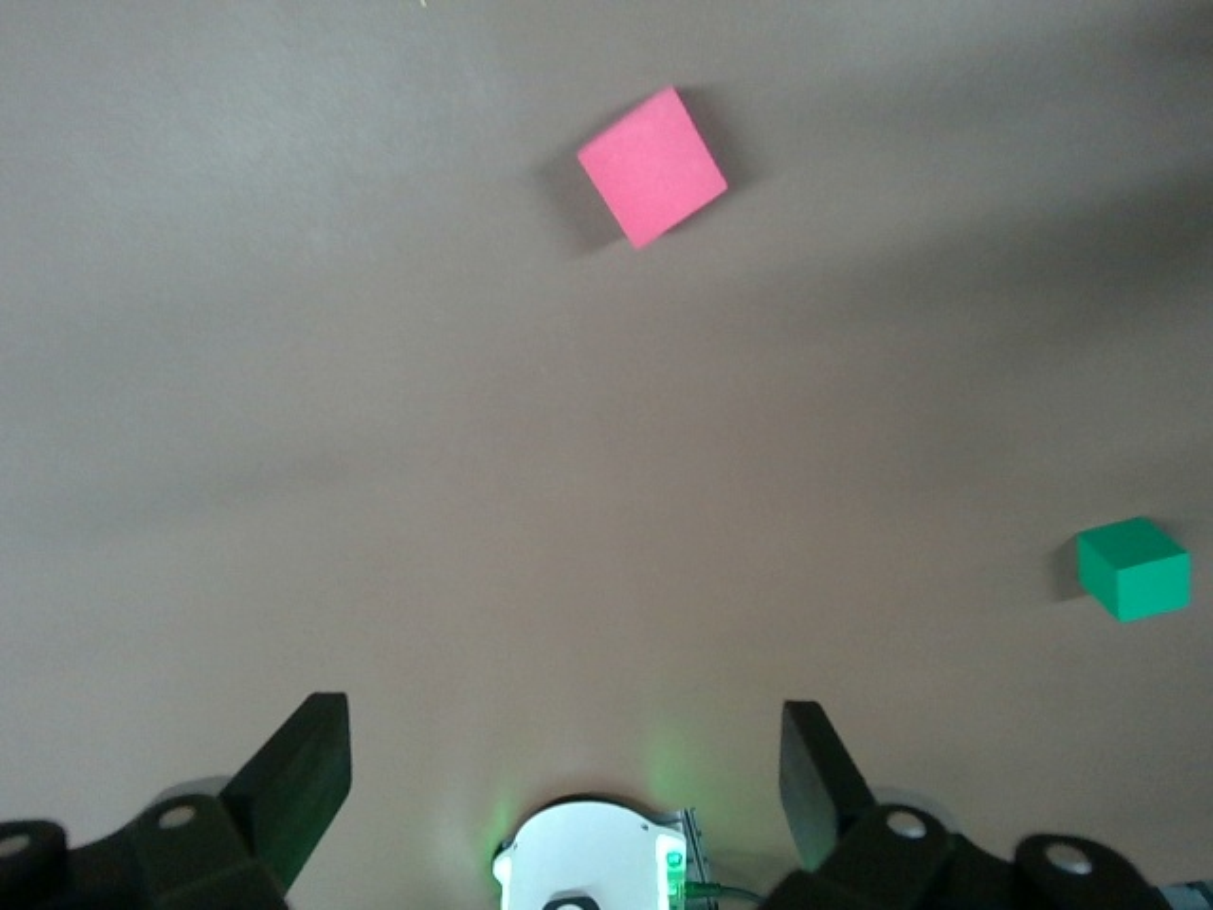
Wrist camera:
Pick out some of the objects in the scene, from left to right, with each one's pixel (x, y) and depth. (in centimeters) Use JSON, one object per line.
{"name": "pink cube", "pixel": [652, 167], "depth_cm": 39.0}
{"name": "green cube", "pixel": [1132, 565], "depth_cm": 51.4}

